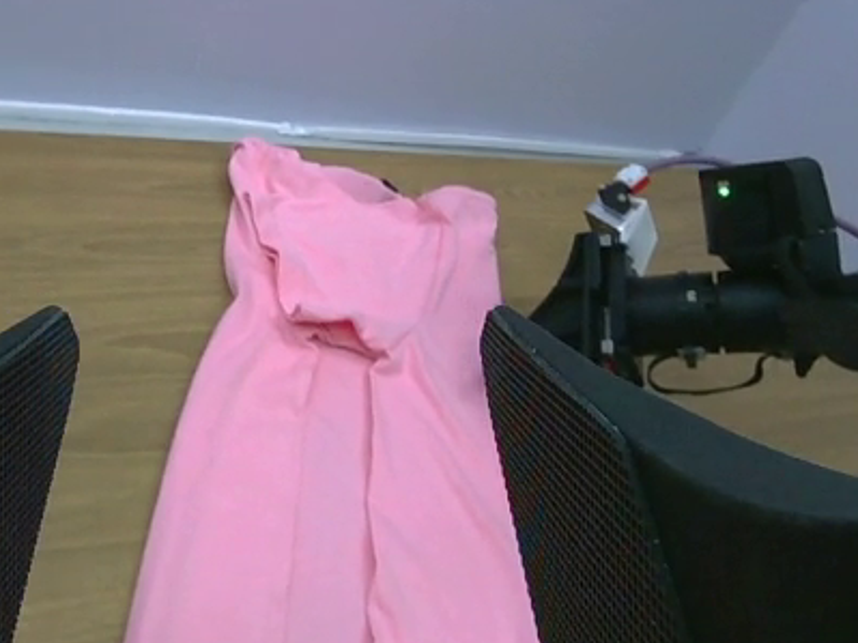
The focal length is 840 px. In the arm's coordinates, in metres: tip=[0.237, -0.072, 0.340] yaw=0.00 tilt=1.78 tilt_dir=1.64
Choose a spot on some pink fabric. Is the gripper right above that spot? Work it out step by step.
Pink fabric: at (334, 575)
Spot straight below the gripper: below the picture
Error right in the picture ≈ 0.121 m
Error up in the picture ≈ 0.145 m
Picture right, in the arm's axes = (cos(yaw), sin(yaw)) = (cos(0.00), sin(0.00)) = (1.000, 0.000)
Picture up, in the arm's axes = (-sin(yaw), cos(yaw)) = (0.000, 1.000)
Move = error right × picture right + error up × picture up = 0.121 × (1.000, 0.000) + 0.145 × (0.000, 1.000) = (0.121, 0.145) m
New position = tip + move = (0.237, -0.072) + (0.121, 0.145) = (0.358, 0.073) m
Distance to move = √(0.121² + 0.145²) = 0.189 m
Lined up (within 0.02 m)? 0.189 ≥ 0.02, so no
